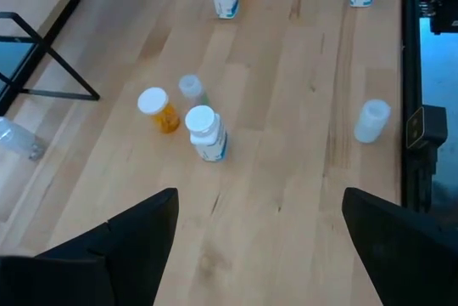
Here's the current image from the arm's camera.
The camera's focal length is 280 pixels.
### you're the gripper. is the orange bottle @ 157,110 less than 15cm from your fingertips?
No.

